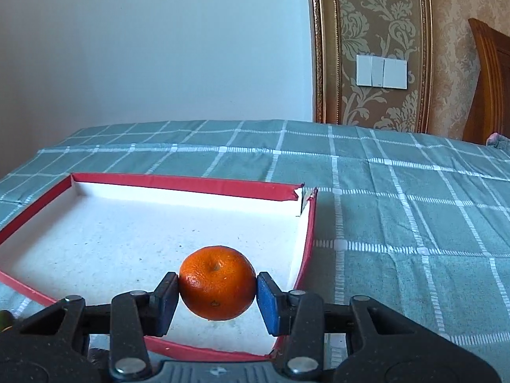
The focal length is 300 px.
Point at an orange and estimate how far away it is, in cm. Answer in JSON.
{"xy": [216, 277], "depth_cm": 11.8}
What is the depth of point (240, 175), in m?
0.409
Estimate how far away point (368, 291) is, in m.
0.213
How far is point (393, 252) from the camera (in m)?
0.246
